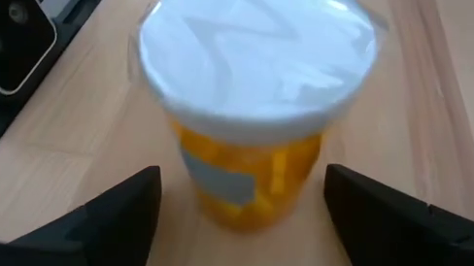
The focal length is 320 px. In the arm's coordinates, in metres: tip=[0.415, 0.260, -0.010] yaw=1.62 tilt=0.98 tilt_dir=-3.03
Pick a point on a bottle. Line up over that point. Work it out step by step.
Bottle: at (254, 93)
Spot straight below the gripper: (243, 177)
Offset right in the picture ≈ 0.002 m
Offset up in the picture ≈ -0.013 m (measured in the arm's xy plane; from this camera angle, the point appears above the landing spot)
Picture right, in the arm's axes = (cos(yaw), sin(yaw)) = (cos(1.62), sin(1.62)) = (-0.049, 0.999)
Picture up, in the arm's axes = (-sin(yaw), cos(yaw)) = (-0.999, -0.049)
Move = offset right * picture right + offset up * picture up = 0.002 * (-0.049, 0.999) + (-0.013) * (-0.999, -0.049) = (0.013, 0.003) m
New position = tip + move = (0.415, 0.260) + (0.013, 0.003) = (0.428, 0.263) m
Distance to move = sqrt(0.013^2 + 0.003^2) = 0.013 m
Already lined up (within 0.02 m)? 0.013 < 0.02, so yes
